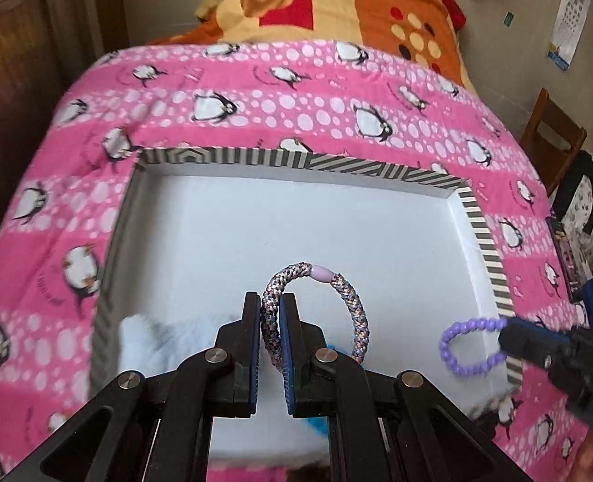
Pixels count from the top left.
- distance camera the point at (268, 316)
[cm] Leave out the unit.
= 11.9
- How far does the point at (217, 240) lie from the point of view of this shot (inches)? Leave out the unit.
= 8.4
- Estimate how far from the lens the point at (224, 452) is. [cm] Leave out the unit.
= 13.9
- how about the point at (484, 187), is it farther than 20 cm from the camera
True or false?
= True.
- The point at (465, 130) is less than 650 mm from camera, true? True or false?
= True.
